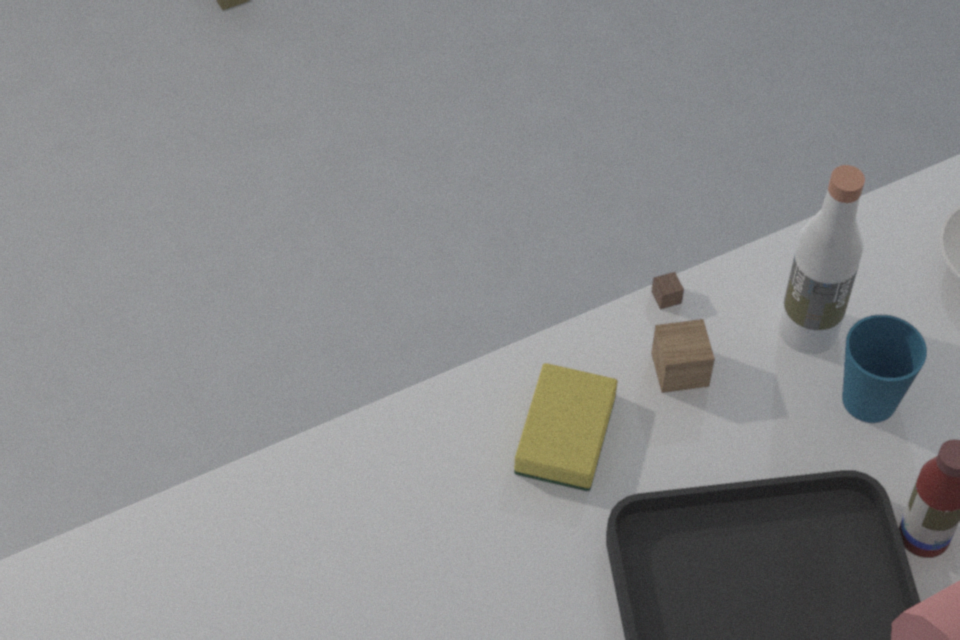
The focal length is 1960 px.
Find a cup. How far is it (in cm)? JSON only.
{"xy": [881, 357], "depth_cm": 186.1}
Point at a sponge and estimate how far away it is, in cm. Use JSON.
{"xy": [565, 427], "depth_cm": 181.7}
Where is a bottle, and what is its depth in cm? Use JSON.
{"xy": [824, 268], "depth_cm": 179.4}
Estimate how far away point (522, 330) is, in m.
2.739
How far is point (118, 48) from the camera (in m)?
3.041
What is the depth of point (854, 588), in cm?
175.2
